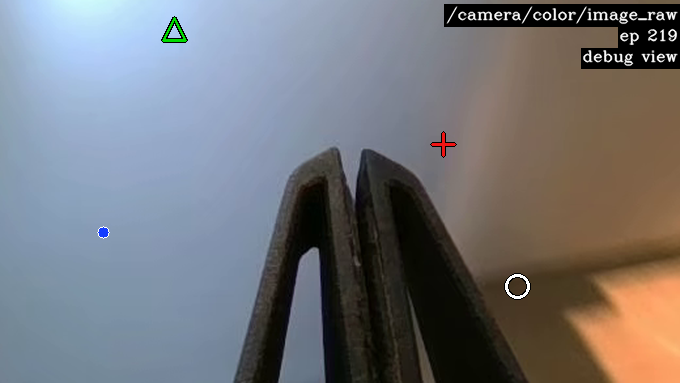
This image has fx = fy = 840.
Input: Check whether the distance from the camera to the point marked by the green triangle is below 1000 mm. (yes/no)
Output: yes
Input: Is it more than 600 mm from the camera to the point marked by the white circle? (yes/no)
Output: yes
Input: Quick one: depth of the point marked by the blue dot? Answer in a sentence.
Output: In camera coordinates, the point marked by the blue dot has a depth of 815 mm.
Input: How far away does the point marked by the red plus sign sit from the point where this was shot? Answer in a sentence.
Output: The estimated depth of the point marked by the red plus sign from the camera is 901 mm.
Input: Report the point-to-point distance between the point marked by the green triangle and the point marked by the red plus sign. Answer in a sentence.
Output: The vector from the point marked by the green triangle to the point marked by the red plus sign has a length of 331 mm.
